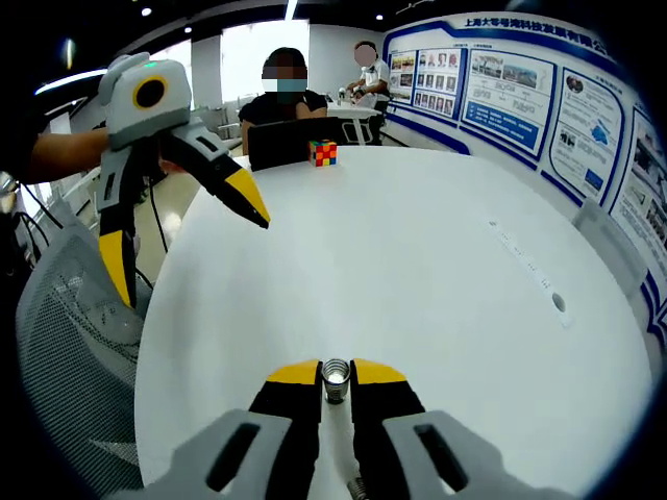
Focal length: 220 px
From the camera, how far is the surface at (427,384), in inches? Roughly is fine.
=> 6 in
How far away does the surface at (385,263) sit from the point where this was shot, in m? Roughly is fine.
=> 0.27 m
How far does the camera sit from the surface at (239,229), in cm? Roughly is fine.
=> 32 cm
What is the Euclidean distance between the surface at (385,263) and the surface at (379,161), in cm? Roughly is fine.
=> 39 cm
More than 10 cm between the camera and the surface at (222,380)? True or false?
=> true
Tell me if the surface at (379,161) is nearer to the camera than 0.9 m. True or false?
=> true
